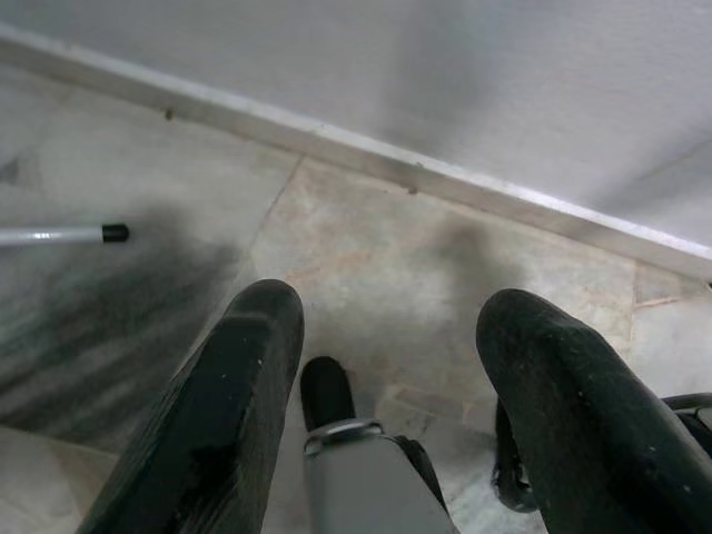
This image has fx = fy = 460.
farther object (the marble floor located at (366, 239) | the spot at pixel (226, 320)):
the marble floor located at (366, 239)
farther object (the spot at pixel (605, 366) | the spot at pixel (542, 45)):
the spot at pixel (542, 45)
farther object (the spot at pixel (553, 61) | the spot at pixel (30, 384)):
the spot at pixel (30, 384)
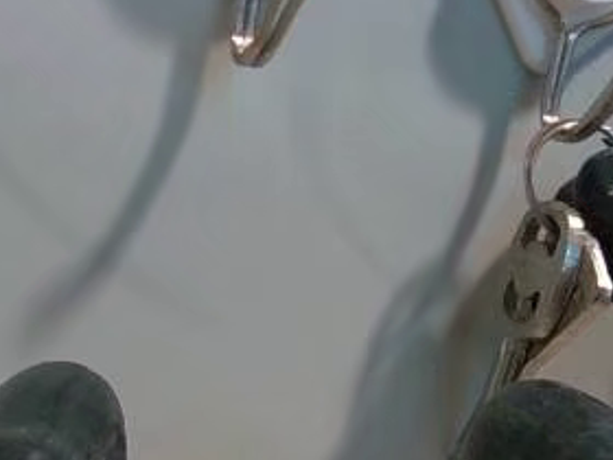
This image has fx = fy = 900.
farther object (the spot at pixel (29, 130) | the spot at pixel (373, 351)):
the spot at pixel (373, 351)
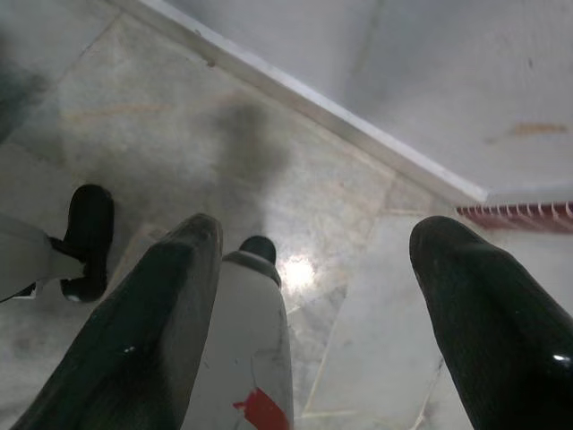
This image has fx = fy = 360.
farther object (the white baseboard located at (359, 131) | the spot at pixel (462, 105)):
the white baseboard located at (359, 131)
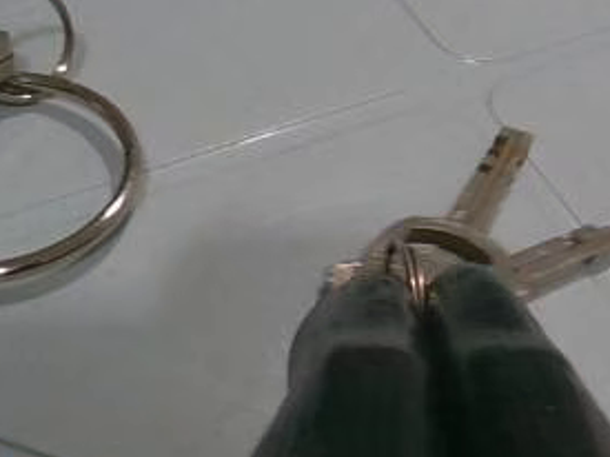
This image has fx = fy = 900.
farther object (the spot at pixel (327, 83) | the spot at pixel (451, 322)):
the spot at pixel (327, 83)
